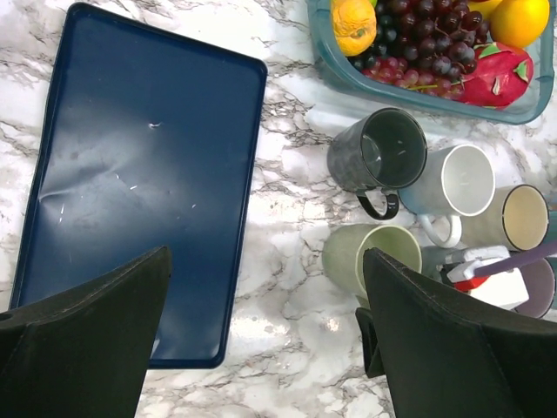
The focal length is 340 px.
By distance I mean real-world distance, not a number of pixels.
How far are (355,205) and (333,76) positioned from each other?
0.17 meters

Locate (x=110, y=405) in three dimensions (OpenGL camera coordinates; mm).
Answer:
(-49, -56, -98)

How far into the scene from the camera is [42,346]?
7.0cm

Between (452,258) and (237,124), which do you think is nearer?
(452,258)

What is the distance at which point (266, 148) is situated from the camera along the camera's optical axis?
16.45 inches

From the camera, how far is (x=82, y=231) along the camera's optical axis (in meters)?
0.35

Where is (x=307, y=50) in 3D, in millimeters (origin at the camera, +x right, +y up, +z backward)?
(35, 211, -438)

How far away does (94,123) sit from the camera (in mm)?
355

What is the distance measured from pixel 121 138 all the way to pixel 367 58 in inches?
11.87

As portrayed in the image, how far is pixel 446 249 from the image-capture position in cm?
43.2

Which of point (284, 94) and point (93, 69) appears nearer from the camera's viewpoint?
point (93, 69)

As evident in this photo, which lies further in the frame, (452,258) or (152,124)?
(152,124)

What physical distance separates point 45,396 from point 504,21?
0.59 metres

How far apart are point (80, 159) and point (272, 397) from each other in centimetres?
34.9

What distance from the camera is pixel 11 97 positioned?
331 millimetres

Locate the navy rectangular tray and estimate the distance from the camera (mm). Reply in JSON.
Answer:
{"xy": [130, 174], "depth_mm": 365}

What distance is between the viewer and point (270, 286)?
0.42m

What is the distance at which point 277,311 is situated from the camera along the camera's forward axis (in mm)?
418
